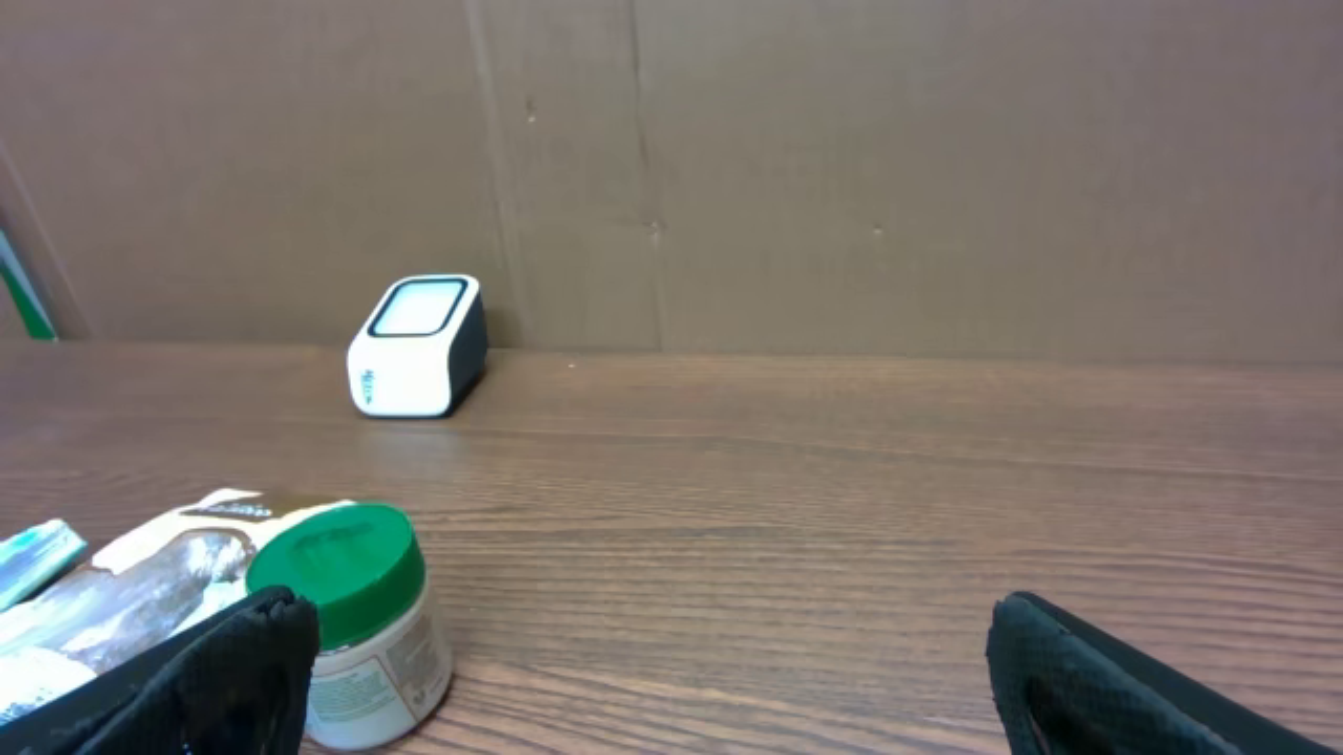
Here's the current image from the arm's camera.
width across the white barcode scanner at pixel 416,349 (mm) = 111
measured depth of the white barcode scanner at pixel 416,349 (mm) = 549
viewer distance to the green-lidded jar at pixel 347,558 (mm) = 275
